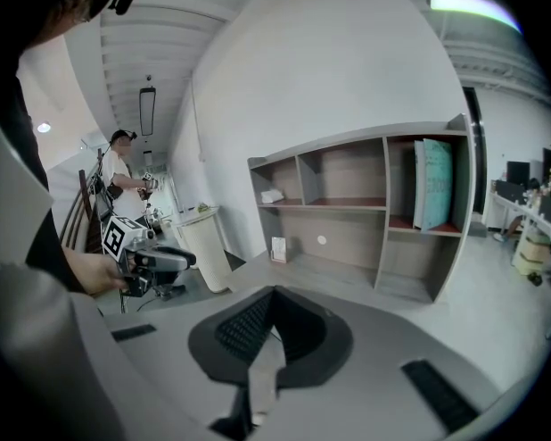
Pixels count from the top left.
Prompt: Out of point 275,253 and point 289,148, which is closer in?
Response: Closer: point 289,148

Prompt: Give me the depth of point 269,145.
Response: 71.0 centimeters from the camera.

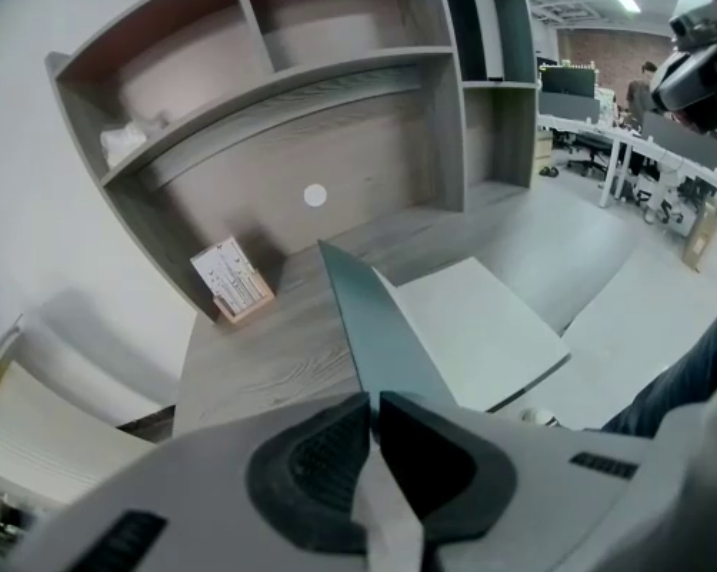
Prompt: Out of point 572,290 and point 533,224, which is closer in?
Response: Closer: point 572,290

Prompt: Give me the depth of point 309,303.
Response: 38.1 centimeters from the camera.

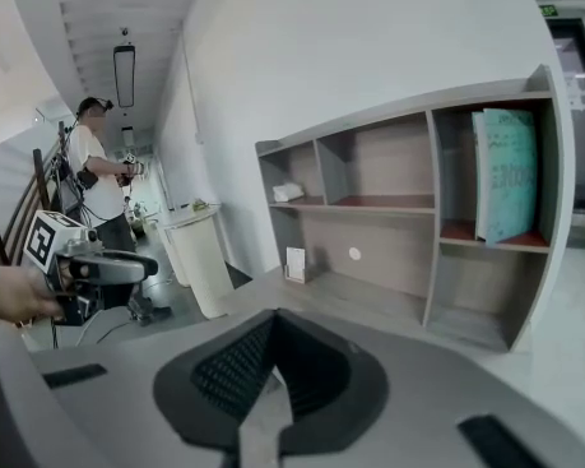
Prompt: Out of point 447,230 and point 388,188, which is closer in?
Response: Closer: point 447,230

Prompt: Give me the depth of point 370,73.
Response: 43.0 centimeters from the camera.

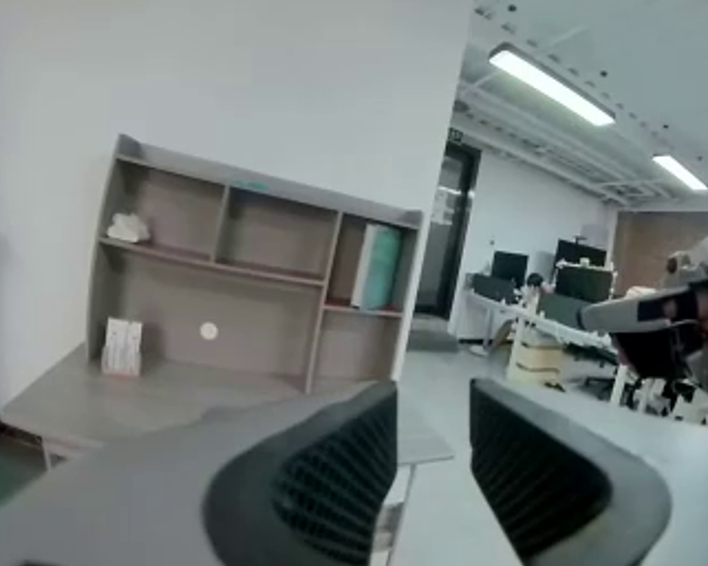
Prompt: Out of point 199,227 and point 594,115, which is closer in?
Response: Closer: point 199,227

Prompt: Give me the depth of point 371,23.
Response: 94.2 centimeters from the camera.

